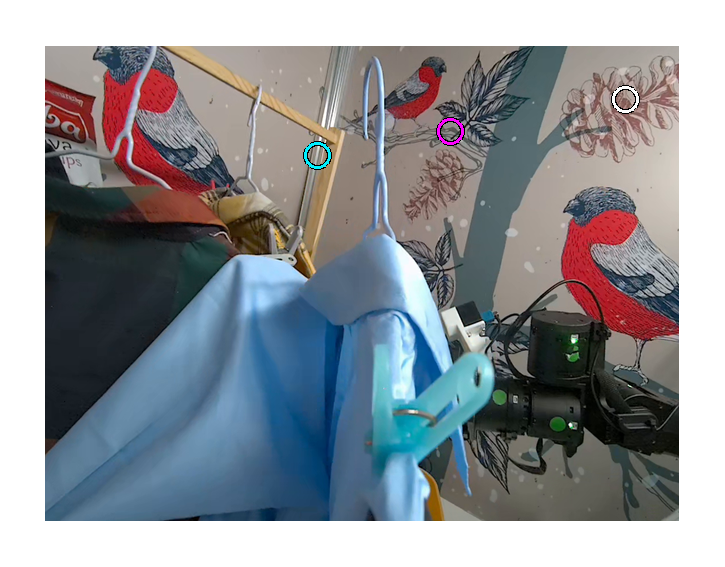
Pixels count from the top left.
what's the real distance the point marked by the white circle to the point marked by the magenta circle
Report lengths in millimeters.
Roughly 329 mm.

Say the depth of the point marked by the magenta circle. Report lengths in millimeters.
Roughly 849 mm.

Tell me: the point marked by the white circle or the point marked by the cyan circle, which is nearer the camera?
The point marked by the white circle.

